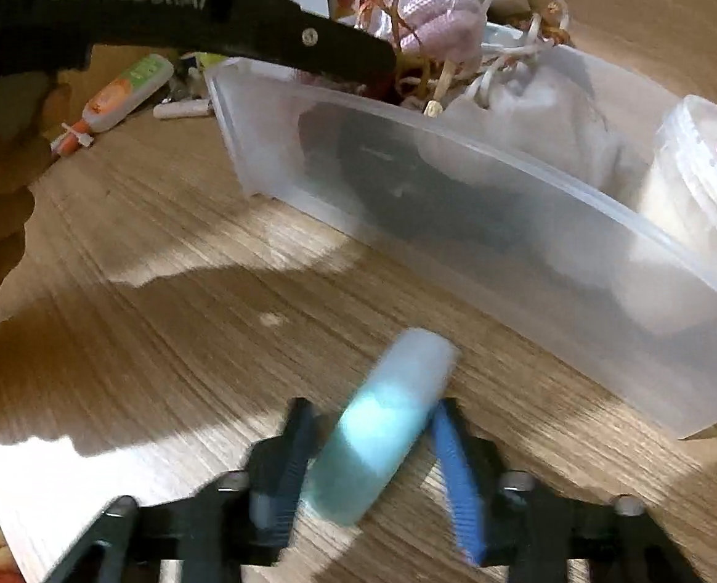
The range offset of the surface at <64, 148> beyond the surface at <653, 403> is 181 millimetres.
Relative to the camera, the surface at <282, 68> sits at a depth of 168 millimetres.
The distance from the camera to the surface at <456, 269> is 143 millimetres.
